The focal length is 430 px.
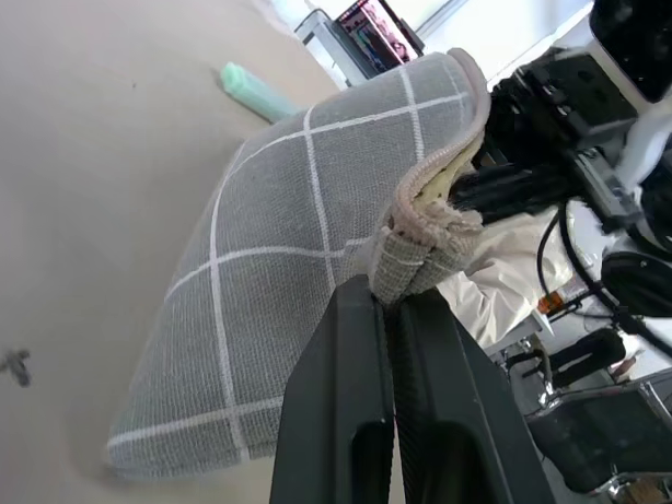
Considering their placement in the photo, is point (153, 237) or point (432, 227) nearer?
point (432, 227)

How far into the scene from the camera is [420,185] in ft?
0.261

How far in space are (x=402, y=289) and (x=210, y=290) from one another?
7.0 centimetres

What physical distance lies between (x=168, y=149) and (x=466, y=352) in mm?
169

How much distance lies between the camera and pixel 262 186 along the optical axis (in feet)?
0.494

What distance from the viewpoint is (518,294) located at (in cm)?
85.1

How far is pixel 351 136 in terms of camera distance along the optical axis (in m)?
0.151

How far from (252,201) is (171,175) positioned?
57 mm

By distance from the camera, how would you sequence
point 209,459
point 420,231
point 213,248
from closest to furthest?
point 420,231, point 209,459, point 213,248

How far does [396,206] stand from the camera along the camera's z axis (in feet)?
0.241

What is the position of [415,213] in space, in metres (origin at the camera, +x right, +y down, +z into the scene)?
(0.013, -0.006, 0.072)

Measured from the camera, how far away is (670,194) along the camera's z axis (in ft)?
0.614

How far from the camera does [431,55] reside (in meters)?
0.159

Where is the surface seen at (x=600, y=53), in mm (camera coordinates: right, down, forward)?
(102, -77, 165)

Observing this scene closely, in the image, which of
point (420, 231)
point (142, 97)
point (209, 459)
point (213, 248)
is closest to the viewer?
point (420, 231)

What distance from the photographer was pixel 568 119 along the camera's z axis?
0.160 metres

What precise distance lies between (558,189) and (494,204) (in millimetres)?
26

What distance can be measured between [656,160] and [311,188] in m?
0.143

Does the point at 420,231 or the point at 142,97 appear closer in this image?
the point at 420,231

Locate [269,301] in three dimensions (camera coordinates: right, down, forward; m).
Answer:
(-0.019, 0.014, 0.122)

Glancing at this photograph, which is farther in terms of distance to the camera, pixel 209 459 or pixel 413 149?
pixel 413 149

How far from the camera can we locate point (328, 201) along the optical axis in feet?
0.457
